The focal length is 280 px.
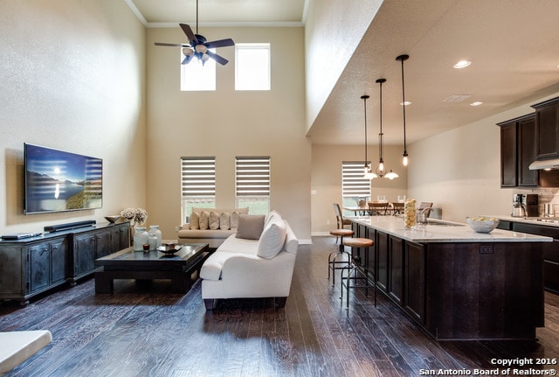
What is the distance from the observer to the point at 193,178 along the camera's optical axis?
7.32 m

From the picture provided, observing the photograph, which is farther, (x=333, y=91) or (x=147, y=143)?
(x=147, y=143)

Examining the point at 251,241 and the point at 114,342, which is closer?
the point at 114,342

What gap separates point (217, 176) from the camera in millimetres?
7242

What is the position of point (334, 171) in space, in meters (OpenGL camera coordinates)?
(1.74, 0.52, -8.71)

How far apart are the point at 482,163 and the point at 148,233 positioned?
6544 millimetres

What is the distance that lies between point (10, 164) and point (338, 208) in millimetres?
5987

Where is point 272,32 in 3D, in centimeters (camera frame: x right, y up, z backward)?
(-17, 404, -723)

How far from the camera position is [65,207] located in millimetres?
4410

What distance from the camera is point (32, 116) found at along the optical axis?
12.8 feet

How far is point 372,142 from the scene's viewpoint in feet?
27.4

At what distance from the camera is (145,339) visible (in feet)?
8.46

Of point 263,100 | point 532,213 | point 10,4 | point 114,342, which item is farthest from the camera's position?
point 263,100

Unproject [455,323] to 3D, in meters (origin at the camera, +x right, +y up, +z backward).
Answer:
(1.61, -1.23, -2.54)

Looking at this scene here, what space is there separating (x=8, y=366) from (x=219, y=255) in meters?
2.62

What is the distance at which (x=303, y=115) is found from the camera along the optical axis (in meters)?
7.20

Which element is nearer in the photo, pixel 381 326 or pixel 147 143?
pixel 381 326

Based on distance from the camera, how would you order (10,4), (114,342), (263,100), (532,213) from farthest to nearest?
(263,100) → (532,213) → (10,4) → (114,342)

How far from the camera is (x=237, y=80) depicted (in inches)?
287

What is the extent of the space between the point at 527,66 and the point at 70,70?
21.5ft

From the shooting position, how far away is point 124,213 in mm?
5711

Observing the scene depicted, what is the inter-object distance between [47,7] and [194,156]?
3.81 metres

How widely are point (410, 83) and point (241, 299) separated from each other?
142 inches
